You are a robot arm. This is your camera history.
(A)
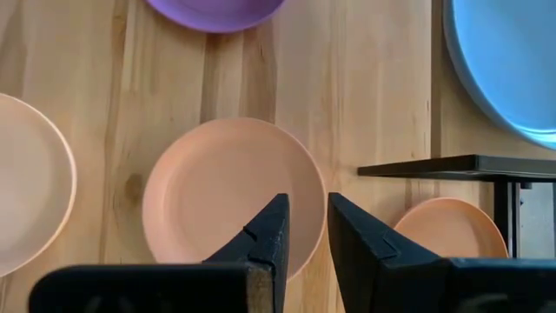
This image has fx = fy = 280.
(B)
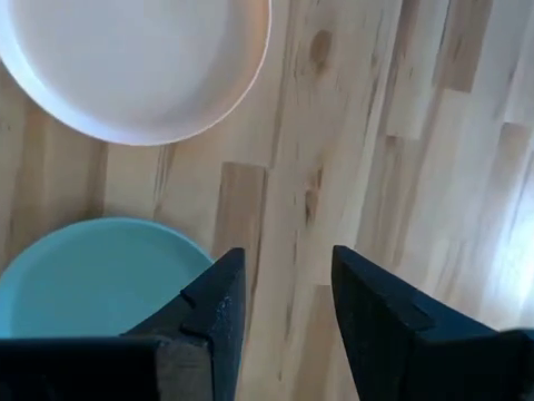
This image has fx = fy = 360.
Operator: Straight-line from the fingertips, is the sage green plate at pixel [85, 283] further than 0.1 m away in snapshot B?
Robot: Yes.
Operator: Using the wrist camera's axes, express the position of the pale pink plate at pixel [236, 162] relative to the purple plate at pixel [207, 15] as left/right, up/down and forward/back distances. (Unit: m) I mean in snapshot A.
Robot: 0.035 m to the right, then 0.173 m down, then 0.000 m forward.
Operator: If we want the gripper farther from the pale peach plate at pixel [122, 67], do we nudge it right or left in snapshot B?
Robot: Right.
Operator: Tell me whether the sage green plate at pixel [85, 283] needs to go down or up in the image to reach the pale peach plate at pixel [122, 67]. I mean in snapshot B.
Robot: Up.
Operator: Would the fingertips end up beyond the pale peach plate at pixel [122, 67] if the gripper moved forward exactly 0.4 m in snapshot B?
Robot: Yes.
